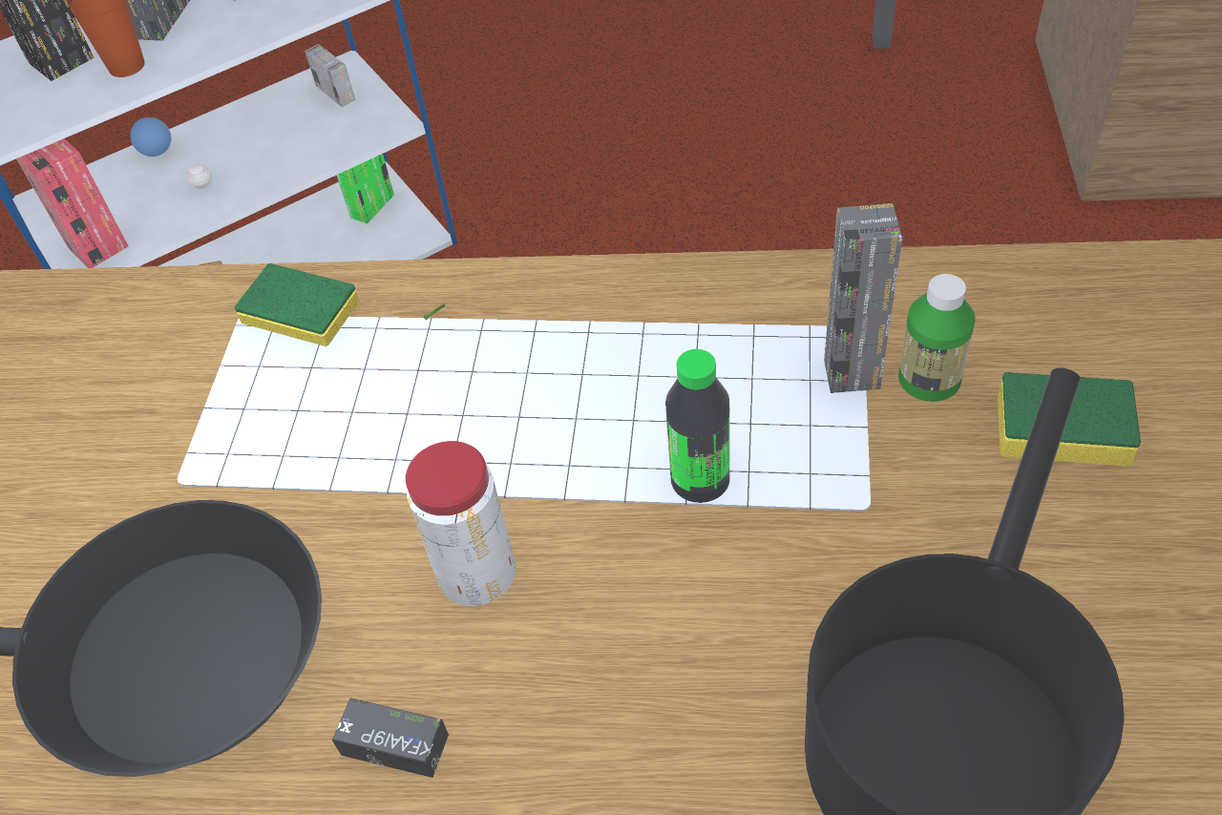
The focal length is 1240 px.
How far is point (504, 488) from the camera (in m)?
1.073
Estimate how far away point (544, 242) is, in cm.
231.5
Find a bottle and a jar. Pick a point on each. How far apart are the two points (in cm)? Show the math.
Bottle: at (698, 429), depth: about 96.8 cm
Jar: at (460, 522), depth: about 90.5 cm
Difference across the image: about 19.0 cm
Depth difference = 96.8 - 90.5 = 6.3 cm
Straight-line distance = sqrt(difference across the image^2 + depth difference^2) = sqrt(19.0^2 + 6.3^2) = 20.0 cm
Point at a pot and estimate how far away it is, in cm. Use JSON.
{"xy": [964, 676], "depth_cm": 92.9}
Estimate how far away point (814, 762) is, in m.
0.845
